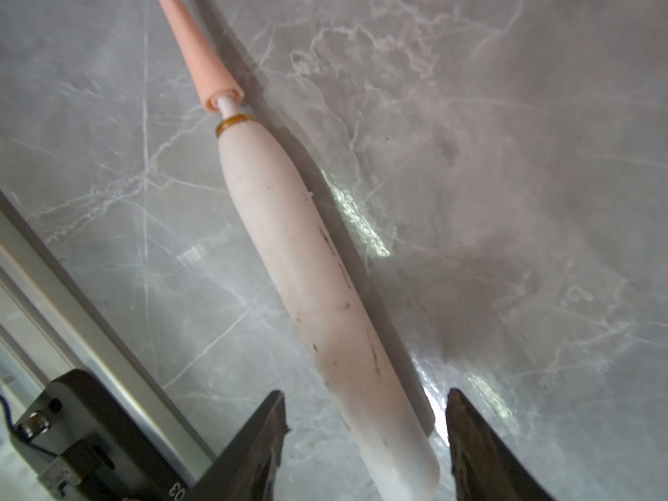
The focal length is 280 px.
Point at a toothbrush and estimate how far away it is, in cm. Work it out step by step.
Position in the image: (276, 209)
Opposite edges: (265, 264), (328, 233)
Size in pixels = √((328 − 265)² + (264 − 233)²) = 70 px
Real size ≈ 2.3 cm
Depth = focal length × real size ÷ size in pixels = 280 × 2.3 ÷ 70 = 9.2 cm
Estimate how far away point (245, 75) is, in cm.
10.2
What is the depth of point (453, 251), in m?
0.10
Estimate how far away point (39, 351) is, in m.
0.15
